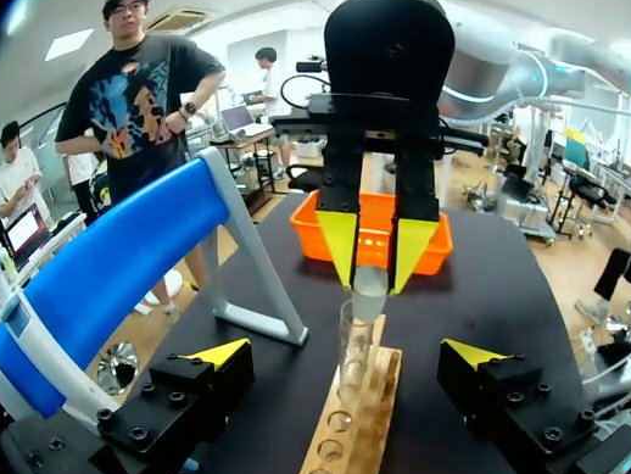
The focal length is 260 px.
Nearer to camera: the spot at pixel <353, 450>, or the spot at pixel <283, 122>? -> the spot at pixel <283, 122>
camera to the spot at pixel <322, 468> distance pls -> about 147 mm
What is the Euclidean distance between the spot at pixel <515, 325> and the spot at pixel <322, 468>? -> about 372 mm
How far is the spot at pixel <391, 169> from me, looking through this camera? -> about 2378 mm
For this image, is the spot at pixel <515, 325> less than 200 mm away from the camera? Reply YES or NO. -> NO
